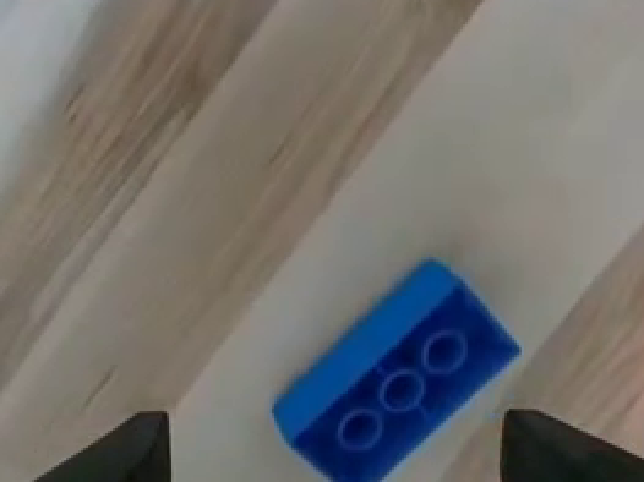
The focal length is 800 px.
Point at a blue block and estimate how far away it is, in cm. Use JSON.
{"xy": [415, 358], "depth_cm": 21.5}
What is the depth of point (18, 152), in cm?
19.1
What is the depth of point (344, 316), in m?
0.229
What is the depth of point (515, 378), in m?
0.252
